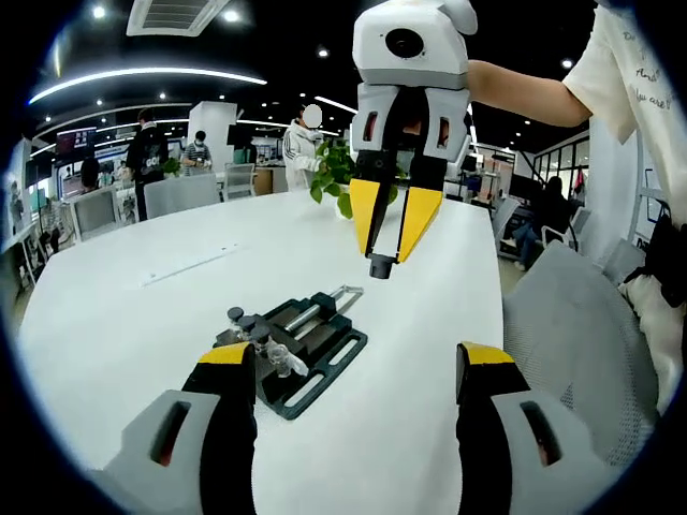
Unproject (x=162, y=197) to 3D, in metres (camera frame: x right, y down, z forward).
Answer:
(-0.927, -0.249, 0.806)

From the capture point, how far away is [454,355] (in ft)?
0.827

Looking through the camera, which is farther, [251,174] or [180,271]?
[251,174]

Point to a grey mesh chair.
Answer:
(581, 322)

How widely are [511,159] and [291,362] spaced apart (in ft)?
20.129

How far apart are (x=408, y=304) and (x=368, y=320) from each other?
0.270 ft

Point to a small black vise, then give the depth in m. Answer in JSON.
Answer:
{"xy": [321, 363], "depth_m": 0.229}

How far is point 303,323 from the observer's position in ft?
0.832

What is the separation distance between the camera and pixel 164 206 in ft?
2.694

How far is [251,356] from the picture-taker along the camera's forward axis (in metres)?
0.094

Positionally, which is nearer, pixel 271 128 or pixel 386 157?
pixel 386 157

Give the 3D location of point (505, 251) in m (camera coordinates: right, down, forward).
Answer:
(1.949, 0.038, 2.402)

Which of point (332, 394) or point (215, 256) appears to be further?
point (215, 256)

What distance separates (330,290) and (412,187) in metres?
0.287

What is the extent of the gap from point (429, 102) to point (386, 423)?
0.272m

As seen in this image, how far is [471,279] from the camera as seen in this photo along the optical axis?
458mm

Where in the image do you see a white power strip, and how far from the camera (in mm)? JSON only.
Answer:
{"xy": [192, 263], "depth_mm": 414}

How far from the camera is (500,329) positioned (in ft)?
0.966

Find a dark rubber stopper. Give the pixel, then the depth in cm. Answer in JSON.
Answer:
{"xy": [380, 269], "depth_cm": 14.1}

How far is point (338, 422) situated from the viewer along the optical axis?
0.166 m

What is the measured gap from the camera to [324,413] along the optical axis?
17.4 cm
